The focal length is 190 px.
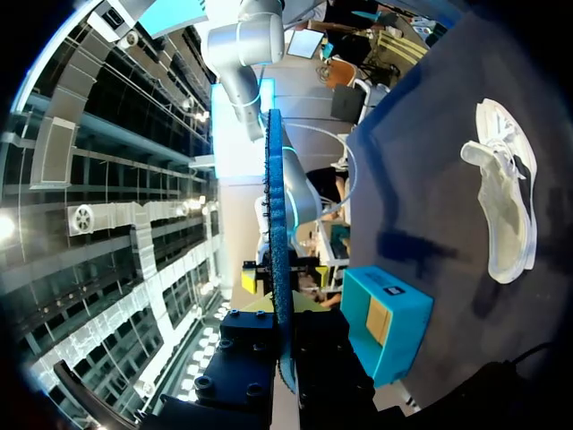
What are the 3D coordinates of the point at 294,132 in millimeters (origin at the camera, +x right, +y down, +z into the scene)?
(104, -967, 1944)

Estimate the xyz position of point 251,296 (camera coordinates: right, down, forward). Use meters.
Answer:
(-0.475, 1.096, 2.494)

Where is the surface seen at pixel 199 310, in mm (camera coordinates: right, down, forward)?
(-3010, 3202, 5633)

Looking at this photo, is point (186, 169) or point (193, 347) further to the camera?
point (186, 169)

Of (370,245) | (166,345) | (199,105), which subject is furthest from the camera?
(199,105)

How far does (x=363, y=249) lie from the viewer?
0.823 metres

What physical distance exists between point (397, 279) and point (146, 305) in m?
5.065

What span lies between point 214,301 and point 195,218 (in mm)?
3275

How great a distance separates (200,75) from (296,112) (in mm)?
5492

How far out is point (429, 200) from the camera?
0.386 meters

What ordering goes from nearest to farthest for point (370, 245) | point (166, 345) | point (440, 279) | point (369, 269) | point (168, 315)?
point (440, 279) < point (369, 269) < point (370, 245) < point (166, 345) < point (168, 315)

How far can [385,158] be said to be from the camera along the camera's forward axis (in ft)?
1.960

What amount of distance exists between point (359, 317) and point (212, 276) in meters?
6.923

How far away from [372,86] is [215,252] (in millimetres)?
7004

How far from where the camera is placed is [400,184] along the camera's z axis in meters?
0.518

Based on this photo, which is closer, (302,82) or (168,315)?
(302,82)

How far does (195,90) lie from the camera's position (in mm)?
5023

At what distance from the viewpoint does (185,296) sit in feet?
17.268

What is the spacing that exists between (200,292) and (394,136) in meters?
7.079

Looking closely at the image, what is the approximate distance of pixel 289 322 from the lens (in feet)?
0.251

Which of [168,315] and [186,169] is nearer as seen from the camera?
[168,315]

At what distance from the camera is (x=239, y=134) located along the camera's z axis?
68.17 inches

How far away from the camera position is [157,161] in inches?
177.23
